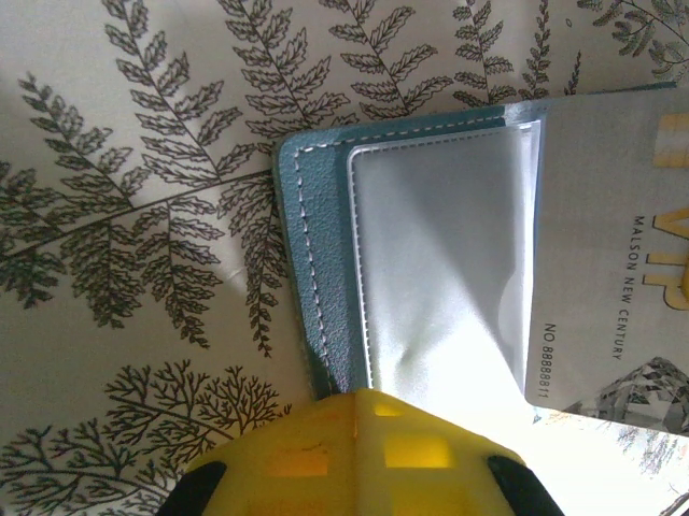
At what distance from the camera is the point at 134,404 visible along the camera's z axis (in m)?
0.07

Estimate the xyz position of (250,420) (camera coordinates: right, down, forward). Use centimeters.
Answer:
(-2.0, 3.3, 8.4)

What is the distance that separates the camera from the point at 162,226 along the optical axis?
68mm

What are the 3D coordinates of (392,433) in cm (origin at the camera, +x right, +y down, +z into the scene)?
(0.8, 3.0, 7.2)

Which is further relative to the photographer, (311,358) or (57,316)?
(311,358)

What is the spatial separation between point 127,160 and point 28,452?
0.154ft

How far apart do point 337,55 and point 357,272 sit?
43 mm

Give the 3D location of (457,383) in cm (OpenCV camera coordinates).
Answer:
(2.8, 3.3, 10.9)

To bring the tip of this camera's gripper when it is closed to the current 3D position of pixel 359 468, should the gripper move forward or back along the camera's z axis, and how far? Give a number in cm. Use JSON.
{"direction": "back", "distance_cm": 3.2}

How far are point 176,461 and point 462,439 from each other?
2.04 inches

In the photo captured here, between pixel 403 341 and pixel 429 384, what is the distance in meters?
0.02

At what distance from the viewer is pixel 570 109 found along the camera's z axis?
0.10 m

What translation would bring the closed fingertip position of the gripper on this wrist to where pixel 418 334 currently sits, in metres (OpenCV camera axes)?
(0.015, -0.016, 0.005)

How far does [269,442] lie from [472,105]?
3.46 inches

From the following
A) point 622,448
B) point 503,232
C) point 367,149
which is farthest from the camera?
point 622,448

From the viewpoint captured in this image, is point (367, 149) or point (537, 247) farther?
point (537, 247)

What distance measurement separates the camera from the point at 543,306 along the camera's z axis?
0.366 ft

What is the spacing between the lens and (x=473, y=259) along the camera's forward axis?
0.10m

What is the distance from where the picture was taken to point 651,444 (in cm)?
22.1

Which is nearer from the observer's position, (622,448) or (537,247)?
(537,247)

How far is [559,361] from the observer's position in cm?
11.4

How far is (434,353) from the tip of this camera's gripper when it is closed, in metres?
0.02

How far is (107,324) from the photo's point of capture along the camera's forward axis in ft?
0.22

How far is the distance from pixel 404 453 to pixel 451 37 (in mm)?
89

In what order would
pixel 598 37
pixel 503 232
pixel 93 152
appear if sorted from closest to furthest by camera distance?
pixel 93 152 < pixel 503 232 < pixel 598 37

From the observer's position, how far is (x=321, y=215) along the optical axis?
0.264 ft

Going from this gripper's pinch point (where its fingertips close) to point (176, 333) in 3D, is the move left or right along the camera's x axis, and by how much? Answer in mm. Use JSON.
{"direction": "left", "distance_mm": 32}
